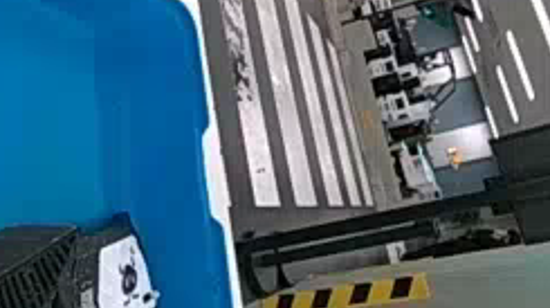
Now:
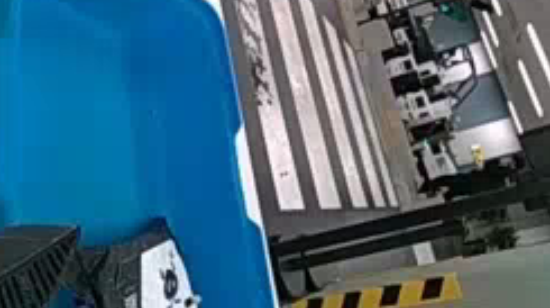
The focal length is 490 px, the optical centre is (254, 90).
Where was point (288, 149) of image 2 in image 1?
[266, 146]
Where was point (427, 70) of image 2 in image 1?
[408, 72]
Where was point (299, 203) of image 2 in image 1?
[275, 200]
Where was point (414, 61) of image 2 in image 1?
[395, 63]
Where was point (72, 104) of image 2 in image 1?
[39, 98]
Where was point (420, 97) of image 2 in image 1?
[400, 99]
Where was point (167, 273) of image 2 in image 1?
[126, 268]
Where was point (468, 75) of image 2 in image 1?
[447, 78]
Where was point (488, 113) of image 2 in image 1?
[465, 117]
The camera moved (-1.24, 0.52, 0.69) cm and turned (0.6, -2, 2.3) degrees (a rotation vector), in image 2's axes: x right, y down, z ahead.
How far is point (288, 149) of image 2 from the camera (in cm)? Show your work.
Same point in image 1: (266, 146)
Lens distortion: small
Without the rotation = (266, 146) rotated by (-0.6, 2, -2.3) degrees = (286, 150)
Shift in x = 286 - 288 = -2 px, too small to triangulate
Depth by eye ≈ 307.5 cm
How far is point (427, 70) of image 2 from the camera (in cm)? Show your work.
Same point in image 1: (408, 72)
Lens distortion: small
Without the rotation = (408, 72) rotated by (-0.6, 2, -2.3) degrees = (426, 70)
Shift in x = 426 - 427 = -1 px, too small to triangulate
Depth by eye ≈ 830.2 cm
